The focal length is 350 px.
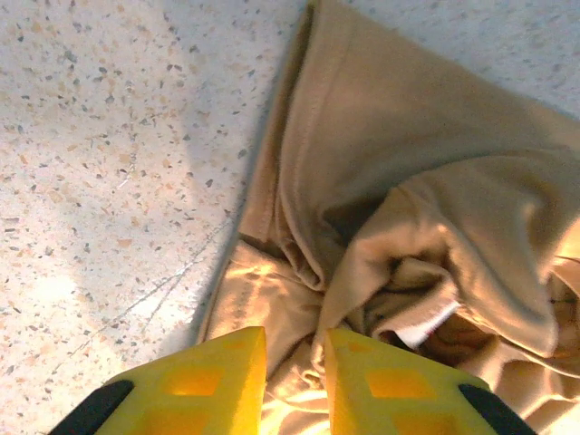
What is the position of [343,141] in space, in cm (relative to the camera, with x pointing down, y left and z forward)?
(-3.5, -2.5, 16.3)

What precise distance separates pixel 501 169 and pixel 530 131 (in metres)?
0.072

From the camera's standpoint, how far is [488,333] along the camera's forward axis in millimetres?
144

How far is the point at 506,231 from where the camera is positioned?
123 millimetres

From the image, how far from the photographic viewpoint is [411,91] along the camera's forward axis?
0.167m

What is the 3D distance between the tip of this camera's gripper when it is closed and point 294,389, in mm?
102

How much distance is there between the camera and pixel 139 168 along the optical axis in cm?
14.0

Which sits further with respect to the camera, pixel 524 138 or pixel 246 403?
pixel 524 138

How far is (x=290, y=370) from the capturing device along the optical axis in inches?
6.90

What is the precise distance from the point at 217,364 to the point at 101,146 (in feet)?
0.337

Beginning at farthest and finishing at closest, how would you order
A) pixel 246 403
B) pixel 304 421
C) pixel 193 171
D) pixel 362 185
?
1. pixel 304 421
2. pixel 362 185
3. pixel 193 171
4. pixel 246 403

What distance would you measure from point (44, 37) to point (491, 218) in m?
0.168

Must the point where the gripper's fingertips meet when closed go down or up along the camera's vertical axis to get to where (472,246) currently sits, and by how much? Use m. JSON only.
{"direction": "up", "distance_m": 0.024}

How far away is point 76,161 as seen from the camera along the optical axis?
133mm

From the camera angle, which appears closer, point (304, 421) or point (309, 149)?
point (309, 149)

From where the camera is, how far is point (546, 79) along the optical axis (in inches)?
7.45

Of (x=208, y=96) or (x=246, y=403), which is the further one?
(x=208, y=96)

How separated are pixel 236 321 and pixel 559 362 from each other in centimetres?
19.1

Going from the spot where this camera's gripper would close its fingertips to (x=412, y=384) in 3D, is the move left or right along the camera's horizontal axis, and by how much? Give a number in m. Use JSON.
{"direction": "right", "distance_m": 0.022}

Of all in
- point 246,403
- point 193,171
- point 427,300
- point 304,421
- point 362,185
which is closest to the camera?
point 246,403

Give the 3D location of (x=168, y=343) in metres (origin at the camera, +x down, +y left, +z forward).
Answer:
(0.059, 0.057, 0.165)

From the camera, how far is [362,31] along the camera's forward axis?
152 millimetres

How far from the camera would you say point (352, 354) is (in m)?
0.073

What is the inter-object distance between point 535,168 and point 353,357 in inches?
4.28

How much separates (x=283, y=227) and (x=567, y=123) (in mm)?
169

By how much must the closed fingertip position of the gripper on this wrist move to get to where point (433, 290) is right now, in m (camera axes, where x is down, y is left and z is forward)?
(-0.009, -0.048, 0.028)

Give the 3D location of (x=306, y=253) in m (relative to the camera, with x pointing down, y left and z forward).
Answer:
(0.015, -0.007, 0.146)
